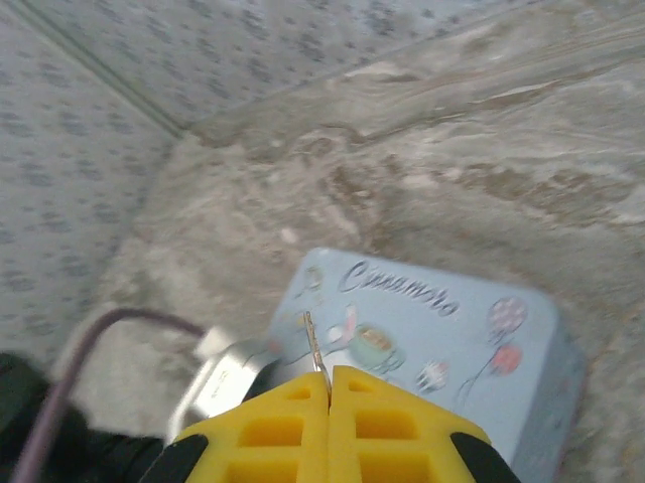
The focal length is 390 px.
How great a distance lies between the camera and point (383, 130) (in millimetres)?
428

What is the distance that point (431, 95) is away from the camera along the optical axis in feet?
1.346

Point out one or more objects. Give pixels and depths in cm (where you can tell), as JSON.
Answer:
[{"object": "light-blue cartoon tin", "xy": [433, 331], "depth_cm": 19.6}, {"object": "key", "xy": [312, 339]}]

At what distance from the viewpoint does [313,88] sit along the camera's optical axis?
1.874 ft

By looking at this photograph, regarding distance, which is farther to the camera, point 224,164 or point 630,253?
point 224,164

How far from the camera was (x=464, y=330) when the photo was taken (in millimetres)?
186

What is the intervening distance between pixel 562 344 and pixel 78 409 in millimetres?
252

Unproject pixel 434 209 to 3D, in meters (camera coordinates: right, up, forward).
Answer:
(0.095, 0.028, 0.336)

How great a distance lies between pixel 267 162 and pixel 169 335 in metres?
0.260

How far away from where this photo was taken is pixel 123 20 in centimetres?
64.0

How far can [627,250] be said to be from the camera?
236mm

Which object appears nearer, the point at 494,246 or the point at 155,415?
the point at 494,246

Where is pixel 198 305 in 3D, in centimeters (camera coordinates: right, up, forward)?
(-15.3, -7.7, 47.8)

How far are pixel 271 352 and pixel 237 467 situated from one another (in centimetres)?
19.0

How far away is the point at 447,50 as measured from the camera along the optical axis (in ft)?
1.408

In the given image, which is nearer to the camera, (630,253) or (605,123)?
(630,253)

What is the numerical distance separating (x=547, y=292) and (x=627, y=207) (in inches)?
2.87

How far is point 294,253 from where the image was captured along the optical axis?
41.8cm
